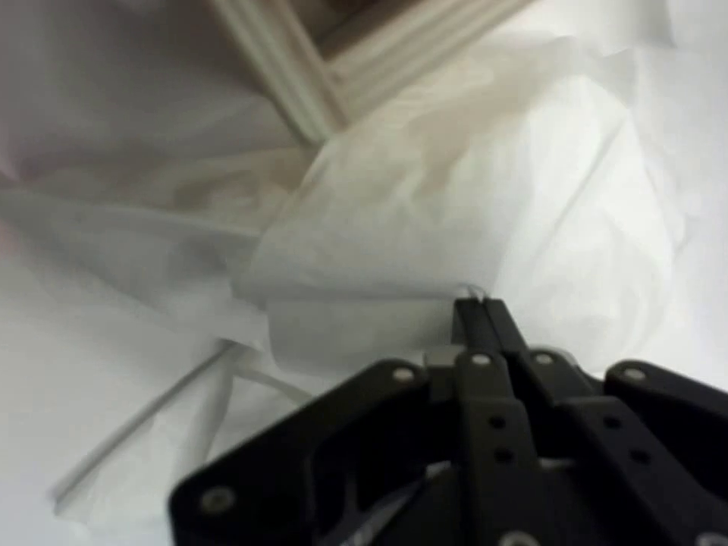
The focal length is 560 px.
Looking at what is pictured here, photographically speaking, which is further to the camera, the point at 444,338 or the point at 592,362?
the point at 592,362

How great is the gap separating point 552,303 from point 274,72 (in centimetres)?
12.7

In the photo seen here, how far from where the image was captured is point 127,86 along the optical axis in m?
0.20

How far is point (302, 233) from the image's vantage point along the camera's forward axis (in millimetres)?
164

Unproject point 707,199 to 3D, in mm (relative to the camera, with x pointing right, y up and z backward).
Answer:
(171, 36, -274)

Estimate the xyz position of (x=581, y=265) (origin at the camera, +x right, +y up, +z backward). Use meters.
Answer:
(0.070, 0.002, -0.179)

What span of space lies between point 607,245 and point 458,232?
0.06 m

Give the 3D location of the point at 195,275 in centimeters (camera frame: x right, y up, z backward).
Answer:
(-5.5, -0.1, -18.2)

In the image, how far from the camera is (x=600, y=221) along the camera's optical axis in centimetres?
17.9

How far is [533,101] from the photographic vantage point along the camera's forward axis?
16.9cm

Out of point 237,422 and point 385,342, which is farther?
point 237,422

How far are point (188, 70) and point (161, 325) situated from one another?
0.331 ft

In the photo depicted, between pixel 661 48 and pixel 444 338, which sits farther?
pixel 661 48

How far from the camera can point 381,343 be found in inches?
6.87

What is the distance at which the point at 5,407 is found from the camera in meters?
0.23

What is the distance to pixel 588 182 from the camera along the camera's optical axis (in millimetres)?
174

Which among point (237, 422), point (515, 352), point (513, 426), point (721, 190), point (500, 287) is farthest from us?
point (721, 190)

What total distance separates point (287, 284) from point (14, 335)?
0.13 meters

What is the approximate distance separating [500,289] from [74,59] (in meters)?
0.16

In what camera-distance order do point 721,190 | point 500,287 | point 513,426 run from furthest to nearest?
1. point 721,190
2. point 500,287
3. point 513,426

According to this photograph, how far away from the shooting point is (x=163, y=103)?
0.20 meters

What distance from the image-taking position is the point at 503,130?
16.6 centimetres

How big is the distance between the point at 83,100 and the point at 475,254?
148mm
